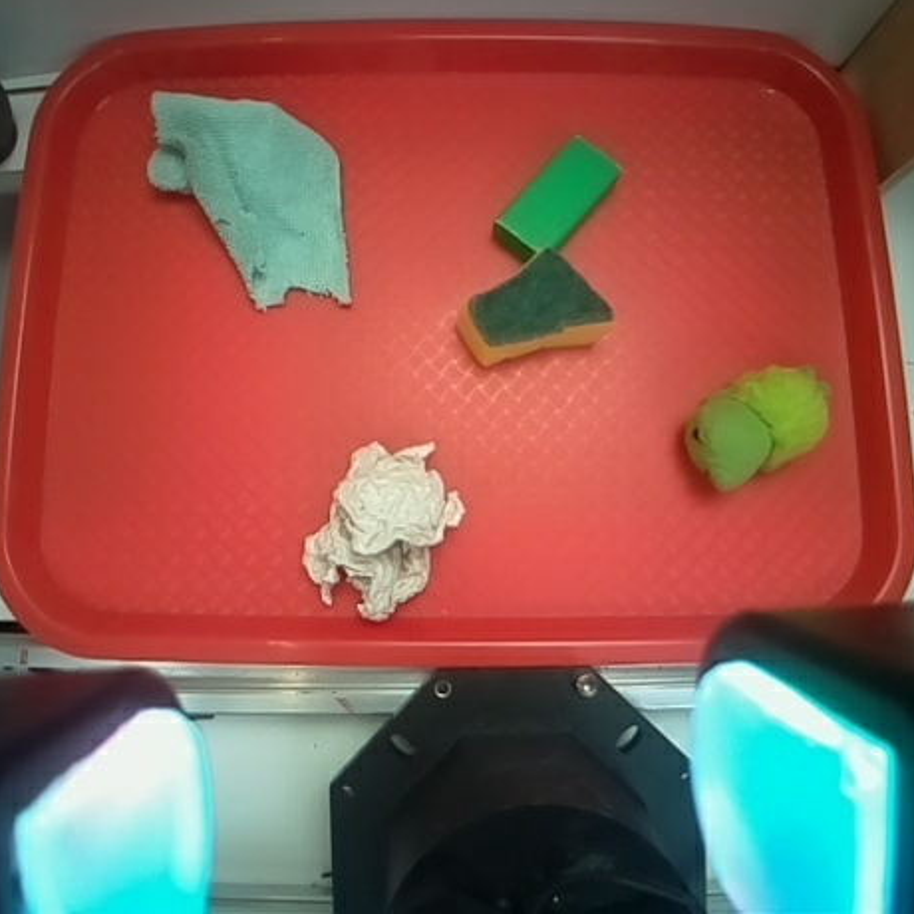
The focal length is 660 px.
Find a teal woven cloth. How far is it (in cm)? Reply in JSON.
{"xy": [261, 189], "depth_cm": 30.5}
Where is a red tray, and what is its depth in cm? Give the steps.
Position in the image: (74, 336)
Edge pixels: (4, 344), (895, 344)
Size in pixels = 895 - 4 = 891 px
Real size ≈ 41.3 cm
Distance from the camera = focal length · real size / size in pixels = 660 · 41.3 / 891 = 30.6 cm
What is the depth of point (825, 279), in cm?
32.1
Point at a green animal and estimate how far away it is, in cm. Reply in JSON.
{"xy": [760, 424], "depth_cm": 28.2}
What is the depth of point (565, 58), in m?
0.322
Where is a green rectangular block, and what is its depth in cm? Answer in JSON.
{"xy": [561, 193], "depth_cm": 30.7}
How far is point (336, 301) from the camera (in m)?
0.304
